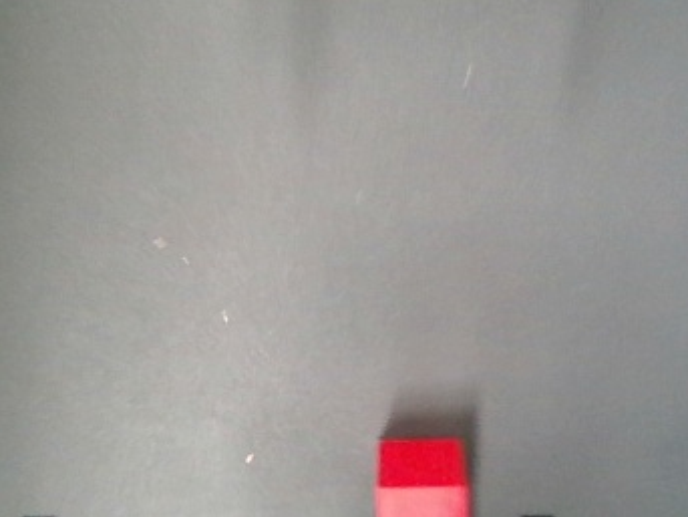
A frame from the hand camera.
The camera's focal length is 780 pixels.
<question>How much distance separates the camera from the spot at 425,417 (millimeters)?</question>
<answer>319</answer>
<question>Range to the spot at 602,262 (millimeters)?</question>
<answer>301</answer>
<question>How far into the scene is the spot at 167,57, counting from the camera (millimeters)?</question>
<answer>276</answer>
<question>distance camera the spot at 540,461
Report lengths in millimeters.</question>
<answer>326</answer>
<question>what is distance of the spot at 109,159 to the camera
Report lengths in millimeters.</question>
<answer>286</answer>
